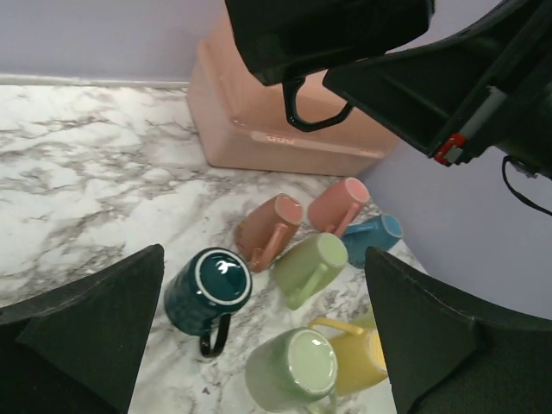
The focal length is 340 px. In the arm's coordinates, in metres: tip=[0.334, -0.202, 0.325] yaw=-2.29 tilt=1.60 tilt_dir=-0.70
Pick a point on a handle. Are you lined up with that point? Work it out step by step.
Handle: at (297, 297)
Spot straight below the gripper: (116, 400)
Gap right in the picture ≈ 0.200 m
Gap up in the picture ≈ 0.150 m
Picture right, in the arm's axes = (cos(yaw), sin(yaw)) = (cos(-2.29), sin(-2.29)) = (-0.659, -0.752)
Picture up, in the arm's axes = (-sin(yaw), cos(yaw)) = (0.752, -0.659)
Move = gap right × picture right + gap up × picture up = 0.200 × (-0.659, -0.752) + 0.150 × (0.752, -0.659) = (-0.019, -0.249) m
Goal = tip + move = (0.334, -0.202) + (-0.019, -0.249) = (0.315, -0.451) m
Distance to move = √((-0.019)² + (-0.249)²) = 0.250 m
Lined up (within 0.02 m)? 0.250 ≥ 0.02, so no
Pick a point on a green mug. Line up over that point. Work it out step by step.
Green mug: at (291, 370)
Spot straight below the gripper: (116, 400)
Gap right in the picture ≈ 0.159 m
Gap up in the picture ≈ 0.032 m
Picture right, in the arm's axes = (cos(yaw), sin(yaw)) = (cos(-2.29), sin(-2.29)) = (-0.659, -0.752)
Picture up, in the arm's axes = (-sin(yaw), cos(yaw)) = (0.752, -0.659)
Move = gap right × picture right + gap up × picture up = 0.159 × (-0.659, -0.752) + 0.032 × (0.752, -0.659) = (-0.081, -0.141) m
Goal = tip + move = (0.334, -0.202) + (-0.081, -0.141) = (0.253, -0.343) m
Distance to move = √((-0.081)² + (-0.141)²) = 0.163 m
Already lined up (within 0.02 m)? 0.163 ≥ 0.02, so no
